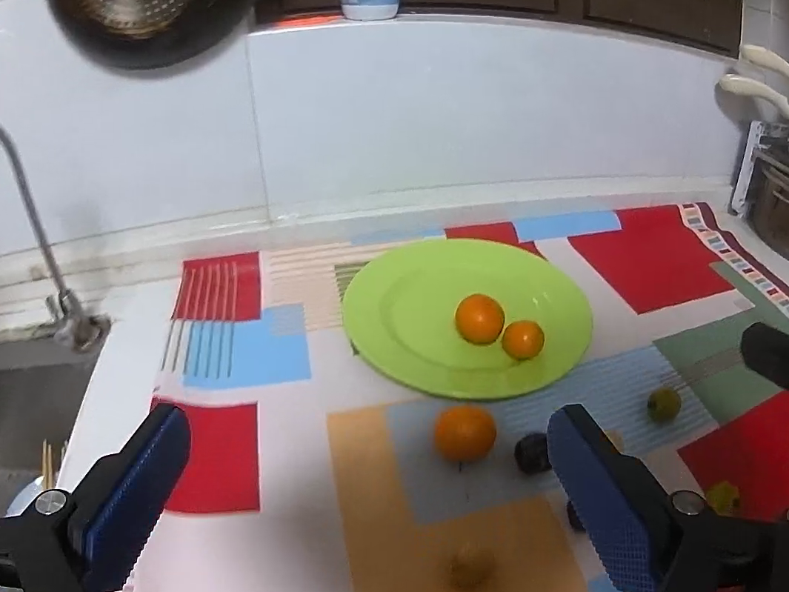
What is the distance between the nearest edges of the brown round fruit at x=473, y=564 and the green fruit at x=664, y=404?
16.5 centimeters.
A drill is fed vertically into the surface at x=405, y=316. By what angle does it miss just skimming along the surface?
85°.
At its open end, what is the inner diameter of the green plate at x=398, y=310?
19.2 centimeters.
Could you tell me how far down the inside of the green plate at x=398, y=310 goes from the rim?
1.5 centimeters.
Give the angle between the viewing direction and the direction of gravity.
54°.
